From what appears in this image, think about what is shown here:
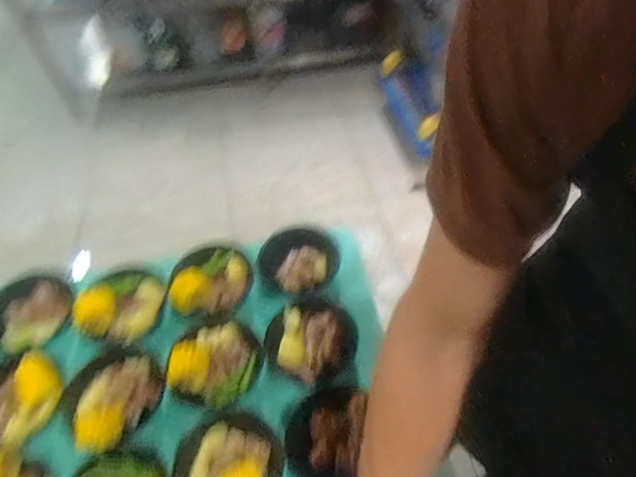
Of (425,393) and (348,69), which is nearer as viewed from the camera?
(425,393)

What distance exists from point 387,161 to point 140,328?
154.3 cm

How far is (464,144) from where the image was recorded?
0.245 m

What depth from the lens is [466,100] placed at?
0.231 m

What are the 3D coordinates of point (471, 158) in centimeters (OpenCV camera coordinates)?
(8.8, -4.6, 24.3)

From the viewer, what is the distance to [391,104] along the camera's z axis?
2062 mm

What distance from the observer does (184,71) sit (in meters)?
2.180

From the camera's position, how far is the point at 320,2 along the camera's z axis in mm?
2137

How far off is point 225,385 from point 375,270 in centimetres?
97.8

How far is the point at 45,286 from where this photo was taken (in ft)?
2.404

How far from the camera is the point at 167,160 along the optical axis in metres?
1.958

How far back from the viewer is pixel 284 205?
1919mm

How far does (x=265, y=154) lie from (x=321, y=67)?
73.3 cm

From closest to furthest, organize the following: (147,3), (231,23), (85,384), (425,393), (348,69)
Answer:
1. (425,393)
2. (85,384)
3. (147,3)
4. (231,23)
5. (348,69)

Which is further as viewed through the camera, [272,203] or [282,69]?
[282,69]

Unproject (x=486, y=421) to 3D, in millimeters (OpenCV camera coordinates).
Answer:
(174, 188, 437)

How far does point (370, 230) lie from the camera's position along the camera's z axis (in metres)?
1.690

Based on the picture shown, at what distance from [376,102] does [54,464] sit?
1866 mm

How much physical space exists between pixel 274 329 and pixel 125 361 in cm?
23.0

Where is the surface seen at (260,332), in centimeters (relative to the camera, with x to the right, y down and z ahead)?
(-9.3, 15.3, 72.2)

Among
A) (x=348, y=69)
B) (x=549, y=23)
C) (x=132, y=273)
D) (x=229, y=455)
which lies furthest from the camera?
(x=348, y=69)

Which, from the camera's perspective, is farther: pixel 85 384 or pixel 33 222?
pixel 33 222

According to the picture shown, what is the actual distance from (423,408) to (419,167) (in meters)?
1.709
